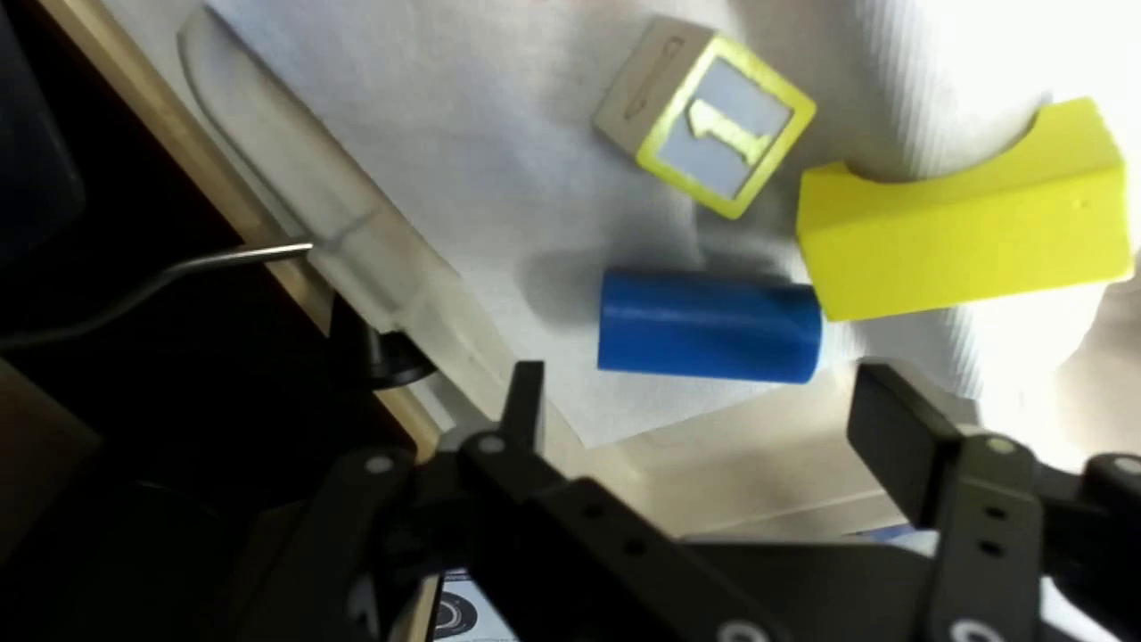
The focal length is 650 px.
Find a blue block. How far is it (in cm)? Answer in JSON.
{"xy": [709, 327], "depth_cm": 18.2}
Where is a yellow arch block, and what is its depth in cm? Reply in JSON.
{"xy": [967, 233], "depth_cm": 14.0}
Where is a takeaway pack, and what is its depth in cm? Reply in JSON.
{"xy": [758, 468], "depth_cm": 25.0}
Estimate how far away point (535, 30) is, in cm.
14.8
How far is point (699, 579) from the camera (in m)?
0.076
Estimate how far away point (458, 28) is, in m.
0.146
